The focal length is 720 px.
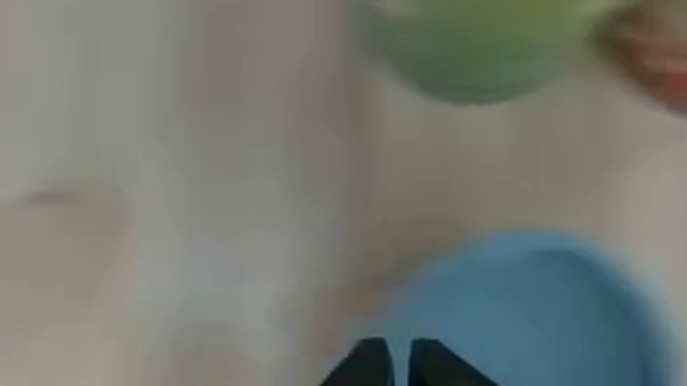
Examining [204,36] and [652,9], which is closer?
[652,9]

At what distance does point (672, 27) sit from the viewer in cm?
17.4

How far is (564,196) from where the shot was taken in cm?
20.0

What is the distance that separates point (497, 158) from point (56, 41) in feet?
0.484

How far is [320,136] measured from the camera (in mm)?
242

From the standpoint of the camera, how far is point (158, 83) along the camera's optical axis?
24.0 cm

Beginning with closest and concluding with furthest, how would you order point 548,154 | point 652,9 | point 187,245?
point 652,9 → point 548,154 → point 187,245

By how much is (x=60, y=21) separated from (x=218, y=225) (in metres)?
0.085

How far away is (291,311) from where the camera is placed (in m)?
0.232

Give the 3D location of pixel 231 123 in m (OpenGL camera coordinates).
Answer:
(-0.037, 0.023, -0.240)

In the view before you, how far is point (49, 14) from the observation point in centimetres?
24.1

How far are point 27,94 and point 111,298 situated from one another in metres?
0.072

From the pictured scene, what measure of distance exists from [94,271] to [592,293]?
0.151 metres

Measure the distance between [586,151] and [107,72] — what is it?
152mm

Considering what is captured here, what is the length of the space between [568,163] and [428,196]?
4.0cm

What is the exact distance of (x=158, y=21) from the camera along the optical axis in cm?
24.4

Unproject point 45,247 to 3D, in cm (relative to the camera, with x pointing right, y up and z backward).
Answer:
(-9.5, -1.7, -23.0)

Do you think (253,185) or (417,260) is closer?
(417,260)

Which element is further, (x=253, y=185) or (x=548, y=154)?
(x=253, y=185)

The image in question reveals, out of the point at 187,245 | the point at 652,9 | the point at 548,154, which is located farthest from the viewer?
the point at 187,245

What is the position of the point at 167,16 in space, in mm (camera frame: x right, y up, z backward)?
(-58, 58, -244)

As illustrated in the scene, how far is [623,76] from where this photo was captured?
20.4 cm

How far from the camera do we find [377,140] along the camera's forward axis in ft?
0.655
